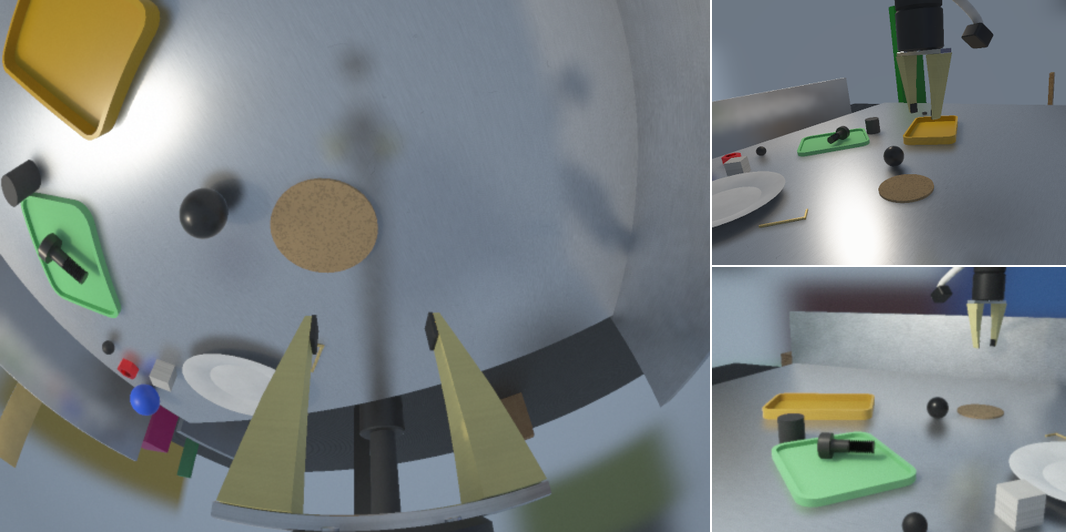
Measured in 3D, the distance from the ball @ [203, 213] to the cylinder @ [32, 186] is 0.273 m.
Of the ball @ [203, 213] and the surface at [429, 396], the more distant from the viewpoint is the surface at [429, 396].
Taking depth into account, the block @ [163, 375] and the hex key @ [318, 357] are 0.273 m apart.
